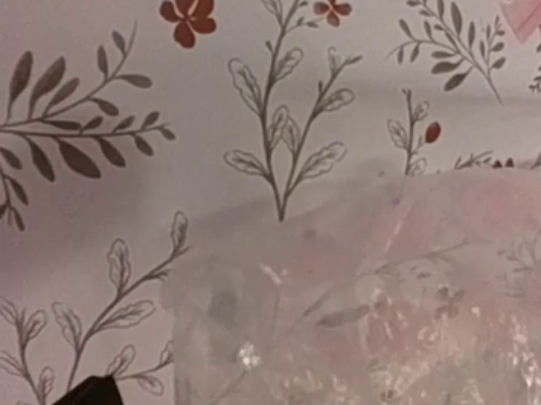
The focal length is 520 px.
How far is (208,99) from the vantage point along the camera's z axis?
146 mm

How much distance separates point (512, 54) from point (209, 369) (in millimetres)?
159

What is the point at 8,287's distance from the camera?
5.31 inches

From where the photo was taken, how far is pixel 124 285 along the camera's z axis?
146 mm

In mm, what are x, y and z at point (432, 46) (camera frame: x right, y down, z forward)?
(55, -54, 168)

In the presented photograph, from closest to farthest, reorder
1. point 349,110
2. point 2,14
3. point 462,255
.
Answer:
point 2,14, point 349,110, point 462,255

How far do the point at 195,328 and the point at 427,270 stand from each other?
84 millimetres

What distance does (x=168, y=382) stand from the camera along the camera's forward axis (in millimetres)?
154

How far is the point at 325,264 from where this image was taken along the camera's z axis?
0.166m

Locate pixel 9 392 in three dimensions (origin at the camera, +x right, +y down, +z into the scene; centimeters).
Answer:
(-7.9, 5.8, 13.8)

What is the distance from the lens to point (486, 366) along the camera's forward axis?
198mm

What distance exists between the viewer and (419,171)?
173 mm

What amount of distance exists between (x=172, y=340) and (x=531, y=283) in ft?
0.482

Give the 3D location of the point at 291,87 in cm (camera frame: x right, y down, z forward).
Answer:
(0.6, -3.5, 15.4)

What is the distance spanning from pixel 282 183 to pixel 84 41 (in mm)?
71

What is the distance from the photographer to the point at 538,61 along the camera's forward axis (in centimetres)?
18.5

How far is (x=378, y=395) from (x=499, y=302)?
2.45 inches

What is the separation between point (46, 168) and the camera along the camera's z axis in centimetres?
13.4

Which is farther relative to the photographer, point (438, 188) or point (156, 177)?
point (438, 188)

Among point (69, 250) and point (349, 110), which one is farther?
point (349, 110)

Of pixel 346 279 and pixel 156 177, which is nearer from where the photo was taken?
pixel 156 177

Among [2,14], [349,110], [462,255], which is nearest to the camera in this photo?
[2,14]
